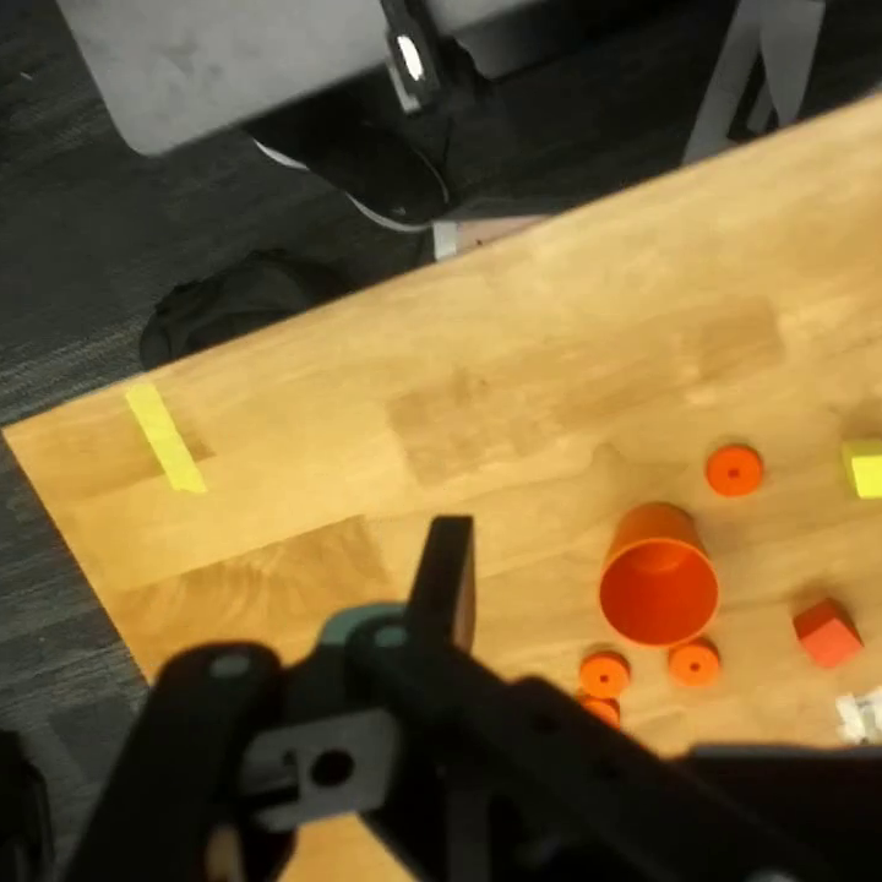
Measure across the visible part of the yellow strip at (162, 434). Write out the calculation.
Actual size: about 8.8 cm
Edge pixels: (136, 384), (192, 493)
Size in the image = sqrt((192 - 136)^2 + (493 - 384)^2) = 123 px
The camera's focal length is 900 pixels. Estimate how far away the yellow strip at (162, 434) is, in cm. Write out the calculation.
Depth = focal length * actual size / size in the image = 900 * 8.8 / 123 = 64.4 cm
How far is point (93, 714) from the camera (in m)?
1.734
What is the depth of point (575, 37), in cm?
120.7
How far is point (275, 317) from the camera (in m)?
1.182
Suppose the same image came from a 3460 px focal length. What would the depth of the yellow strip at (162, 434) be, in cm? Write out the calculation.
Depth = focal length * actual size / size in the image = 3460 * 8.8 / 123 = 247.5 cm
